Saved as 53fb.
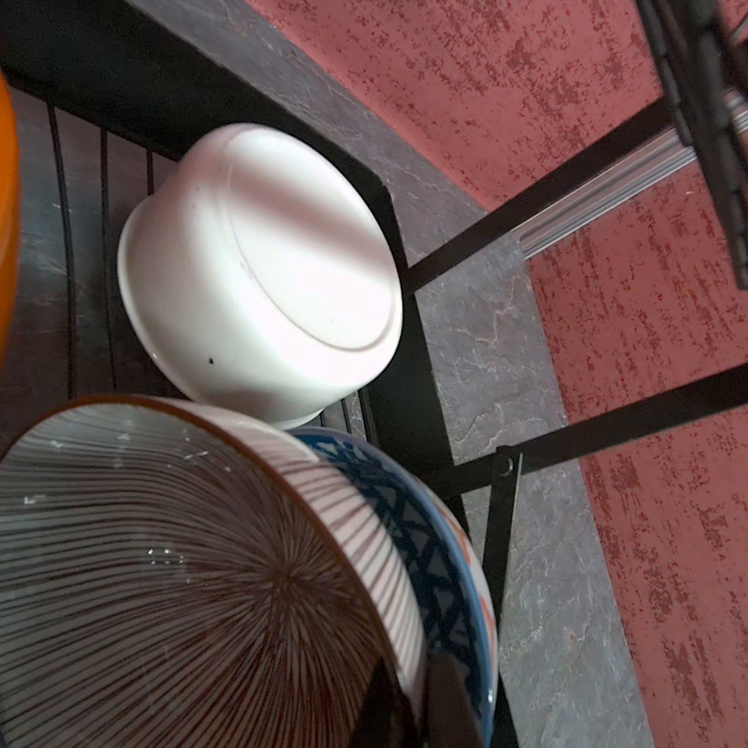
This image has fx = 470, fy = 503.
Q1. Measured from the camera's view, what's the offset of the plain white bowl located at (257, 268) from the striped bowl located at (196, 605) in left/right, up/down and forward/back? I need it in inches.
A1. Right 0.5 in, up 3.8 in, forward 0.7 in.

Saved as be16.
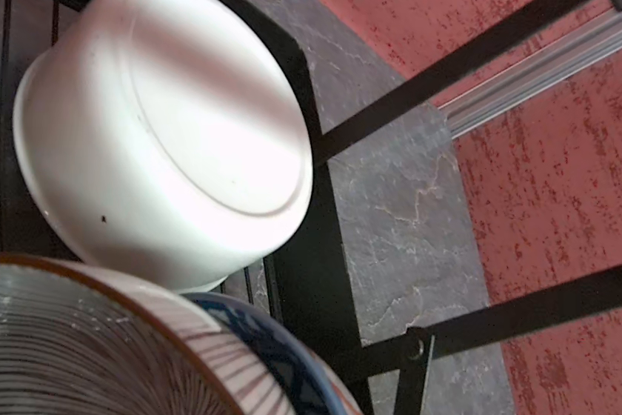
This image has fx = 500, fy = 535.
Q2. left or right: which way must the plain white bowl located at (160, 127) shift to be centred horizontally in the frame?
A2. Right.

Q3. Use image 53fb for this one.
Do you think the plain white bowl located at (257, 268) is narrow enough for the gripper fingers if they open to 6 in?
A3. Yes.

